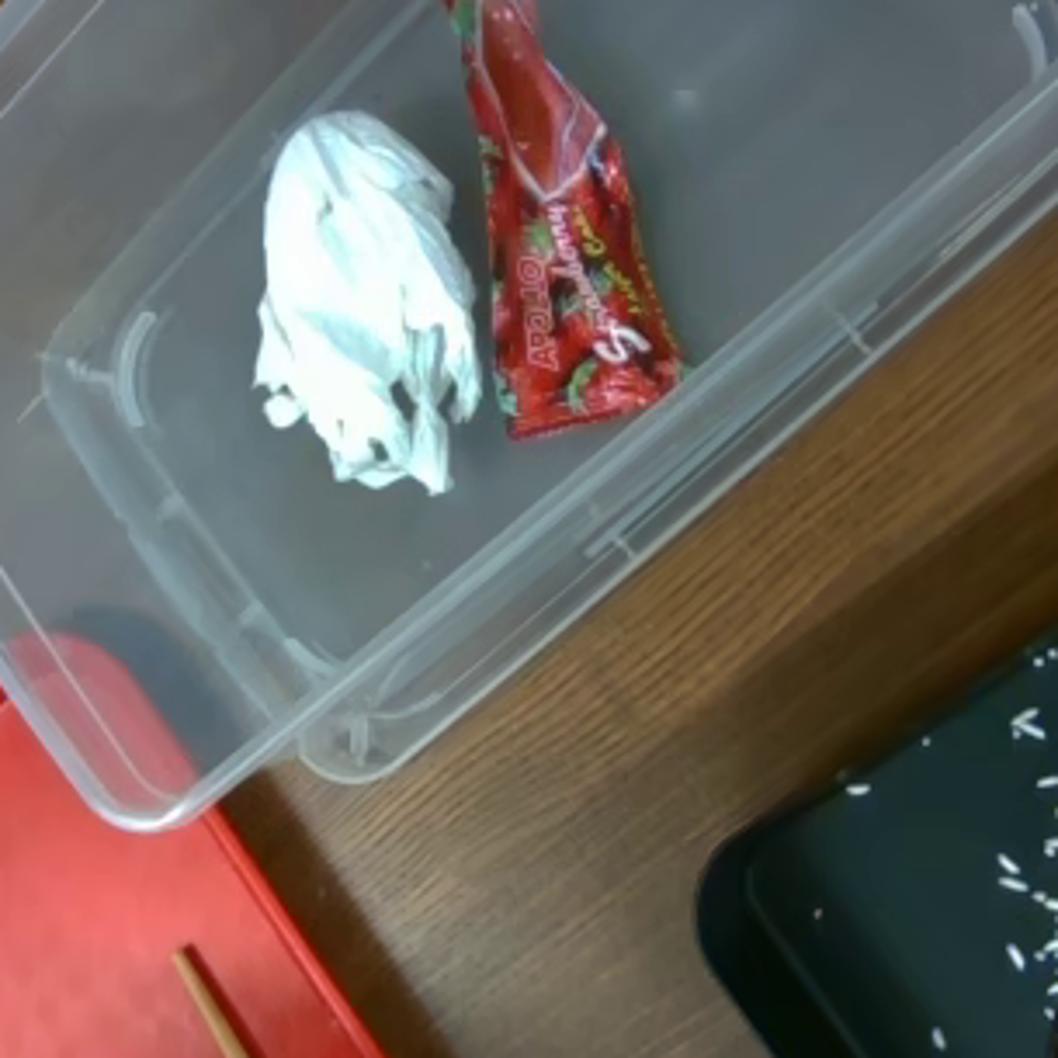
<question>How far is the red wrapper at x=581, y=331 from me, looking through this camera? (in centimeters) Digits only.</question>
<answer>30.7</answer>
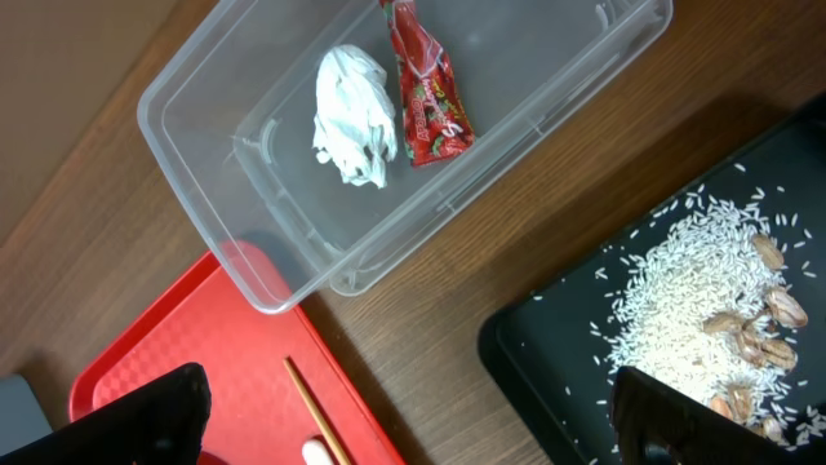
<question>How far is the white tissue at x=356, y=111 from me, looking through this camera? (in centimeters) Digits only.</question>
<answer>31.5</answer>
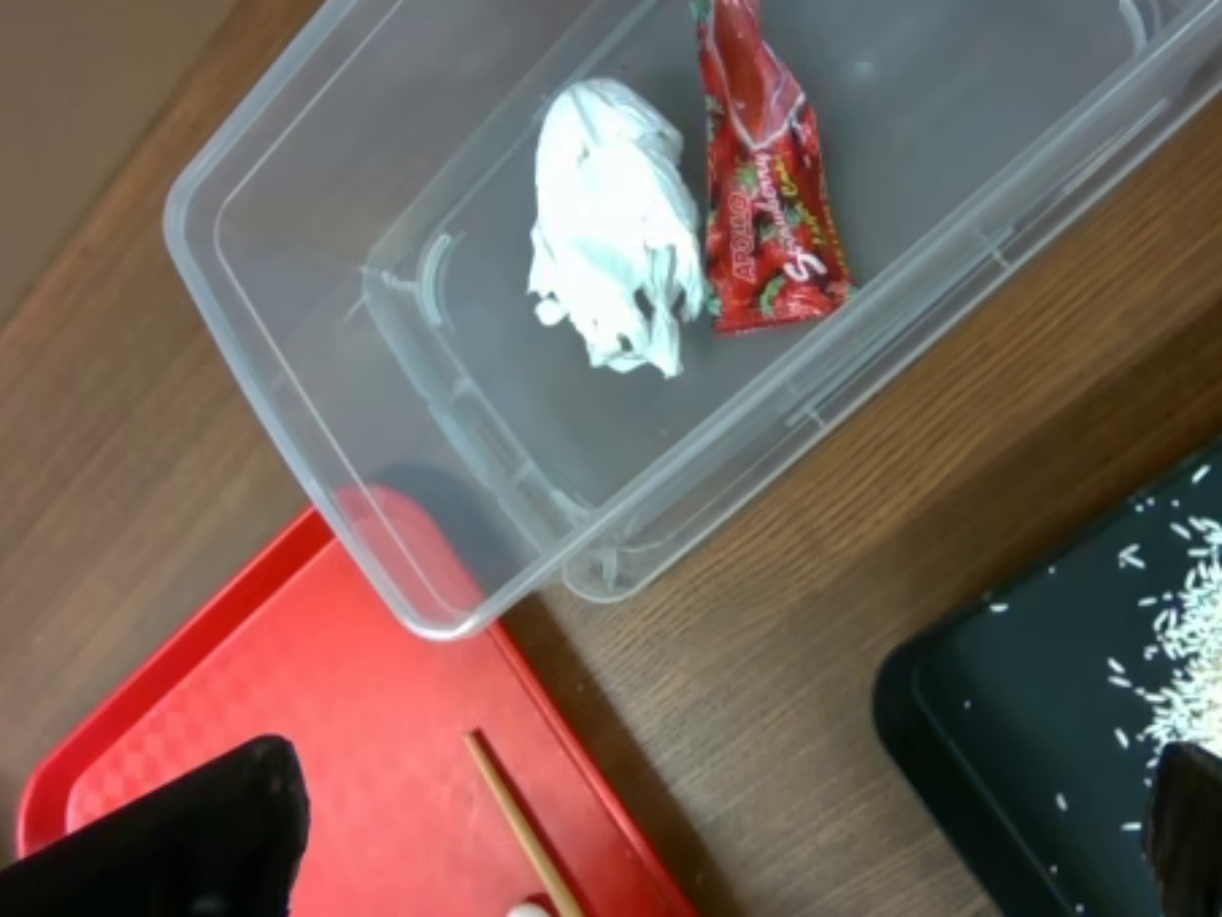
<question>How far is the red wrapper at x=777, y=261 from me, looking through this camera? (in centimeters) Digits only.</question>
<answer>31.1</answer>
